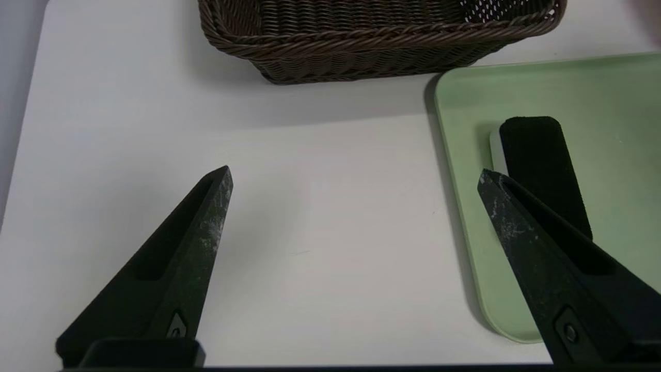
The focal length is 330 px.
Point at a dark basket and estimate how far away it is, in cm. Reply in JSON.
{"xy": [362, 36], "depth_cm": 25.9}
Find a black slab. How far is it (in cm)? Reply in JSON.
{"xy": [537, 159], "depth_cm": 29.7}
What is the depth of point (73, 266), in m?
0.30
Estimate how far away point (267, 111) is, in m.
0.35
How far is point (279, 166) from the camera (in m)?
0.33
